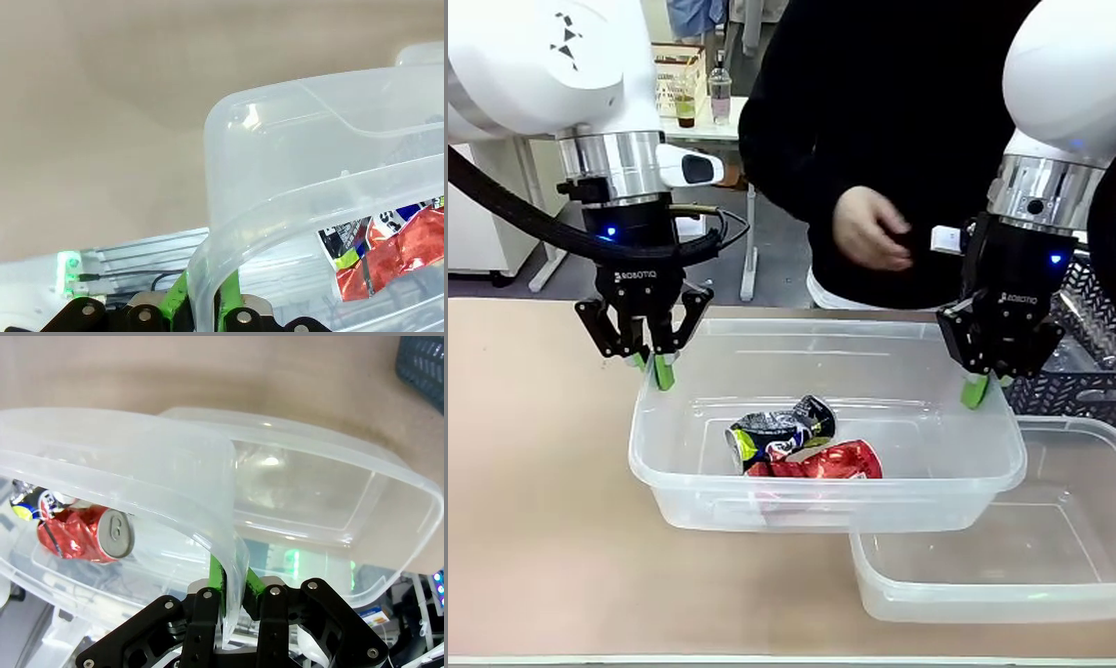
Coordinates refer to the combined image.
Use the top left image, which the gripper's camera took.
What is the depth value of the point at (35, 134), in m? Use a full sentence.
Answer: The depth of the point at (35, 134) is 0.289 m.
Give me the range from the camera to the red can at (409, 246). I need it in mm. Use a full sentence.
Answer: The red can at (409, 246) sits 221 mm from the camera.
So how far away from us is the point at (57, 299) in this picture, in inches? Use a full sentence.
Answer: The range from the camera to the point at (57, 299) is 19.6 in.
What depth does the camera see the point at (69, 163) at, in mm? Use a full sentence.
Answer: The z-distance from the camera to the point at (69, 163) is 315 mm.
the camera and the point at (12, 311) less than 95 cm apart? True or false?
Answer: True
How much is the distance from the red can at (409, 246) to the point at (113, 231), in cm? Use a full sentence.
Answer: The red can at (409, 246) and the point at (113, 231) are 28.6 cm apart.
